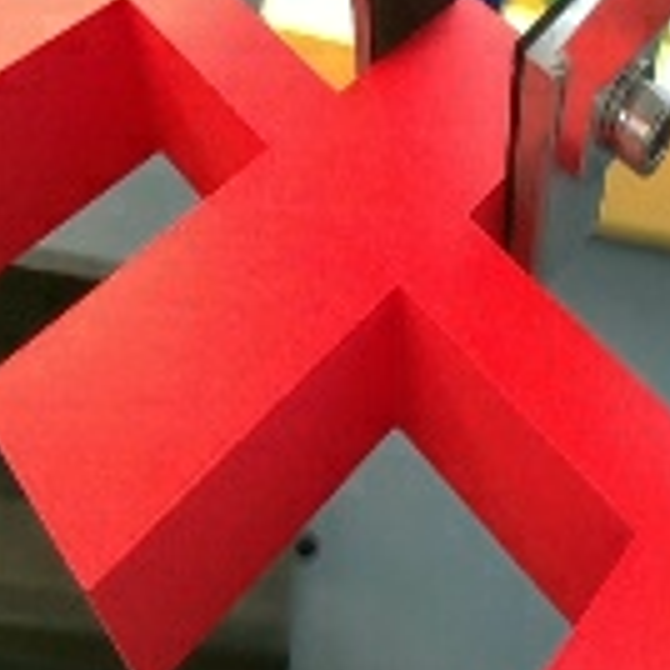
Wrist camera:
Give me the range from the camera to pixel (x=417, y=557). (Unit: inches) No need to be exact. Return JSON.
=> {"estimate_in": 10}
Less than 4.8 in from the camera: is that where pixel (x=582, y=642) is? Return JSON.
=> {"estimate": true}
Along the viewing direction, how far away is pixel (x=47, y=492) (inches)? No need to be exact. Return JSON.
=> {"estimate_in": 4}
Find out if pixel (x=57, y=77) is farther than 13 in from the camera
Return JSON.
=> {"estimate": false}
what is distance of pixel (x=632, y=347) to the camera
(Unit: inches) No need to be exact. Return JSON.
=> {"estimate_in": 13}
